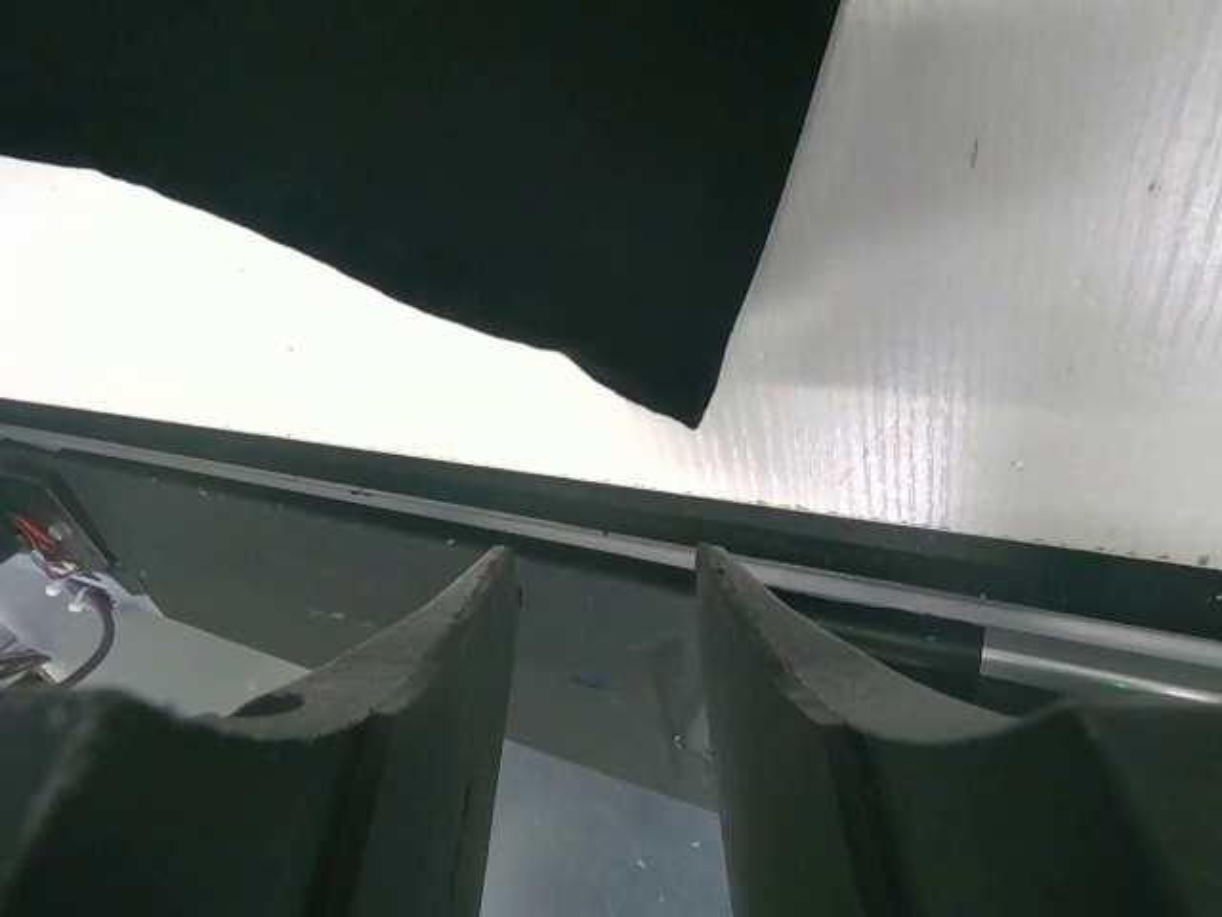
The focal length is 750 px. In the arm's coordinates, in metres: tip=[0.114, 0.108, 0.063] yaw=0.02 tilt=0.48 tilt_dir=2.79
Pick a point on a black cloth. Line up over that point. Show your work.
Black cloth: pixel (554, 172)
Going straight down, the gripper lands at: (691, 426)
Error right in the image ~ -0.037 m
Error up in the image ~ 0.054 m
Image right, in the arm's axes = (cos(yaw), sin(yaw)) = (cos(0.02), sin(0.02)) = (1.000, 0.020)
Image up, in the arm's axes = (-sin(yaw), cos(yaw)) = (-0.020, 1.000)
Move = error right * image right + error up * image up = -0.037 * (1.000, 0.020) + 0.054 * (-0.020, 1.000) = (-0.038, 0.053) m
New position = tip + move = (0.114, 0.108) + (-0.038, 0.053) = (0.076, 0.161) m
Length of the move = sqrt((-0.038)**2 + 0.053**2) = 0.065 m
Lined up before the move (within 0.02 m)? 0.065 >= 0.02, so no
